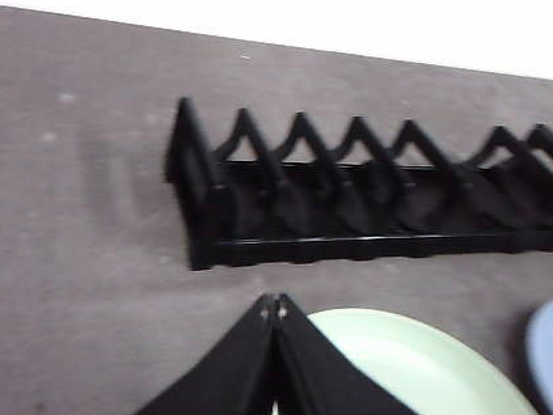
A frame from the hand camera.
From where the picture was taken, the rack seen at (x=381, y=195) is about 0.503 m away.
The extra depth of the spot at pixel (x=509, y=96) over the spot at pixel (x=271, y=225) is 0.435 m.
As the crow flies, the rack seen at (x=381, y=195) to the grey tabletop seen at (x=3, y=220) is 0.294 m.
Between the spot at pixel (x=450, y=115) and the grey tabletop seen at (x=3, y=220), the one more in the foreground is the grey tabletop seen at (x=3, y=220).
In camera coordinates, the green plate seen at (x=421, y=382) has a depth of 0.403 m.
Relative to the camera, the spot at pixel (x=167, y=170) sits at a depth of 0.508 m.
